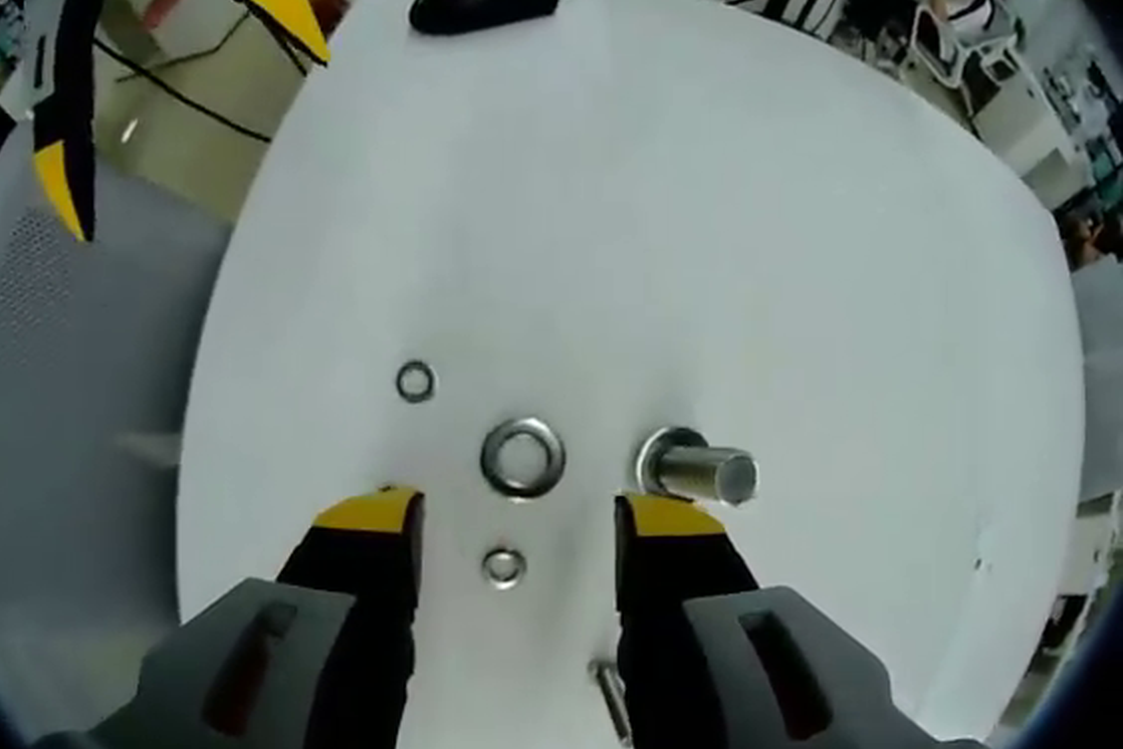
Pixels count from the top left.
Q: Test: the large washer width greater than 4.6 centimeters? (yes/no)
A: no
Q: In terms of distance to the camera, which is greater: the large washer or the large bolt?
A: the large washer
